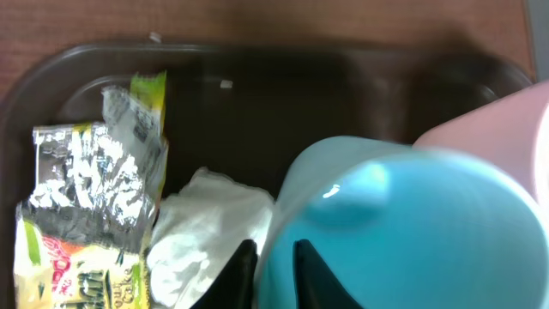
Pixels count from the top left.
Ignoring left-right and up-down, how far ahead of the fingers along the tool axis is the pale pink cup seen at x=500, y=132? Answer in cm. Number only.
2.3

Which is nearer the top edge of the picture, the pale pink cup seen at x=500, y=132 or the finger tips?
the pale pink cup seen at x=500, y=132

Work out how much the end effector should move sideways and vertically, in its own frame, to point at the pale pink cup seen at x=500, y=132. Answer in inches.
right by 3.2, up by 1.4

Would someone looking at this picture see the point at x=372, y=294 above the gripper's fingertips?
no

